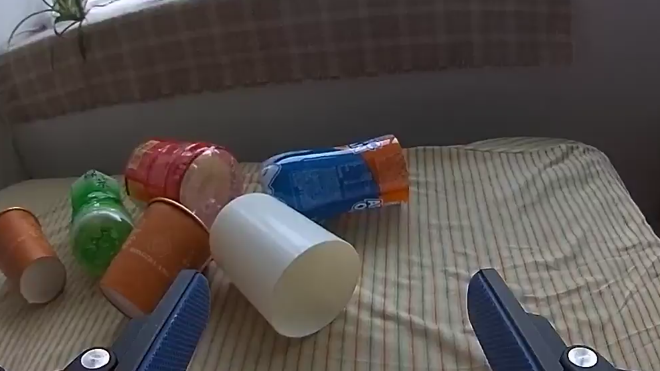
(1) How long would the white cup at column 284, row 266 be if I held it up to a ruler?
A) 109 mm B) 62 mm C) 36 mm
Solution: A
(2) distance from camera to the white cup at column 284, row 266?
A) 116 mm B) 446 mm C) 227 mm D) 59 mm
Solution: C
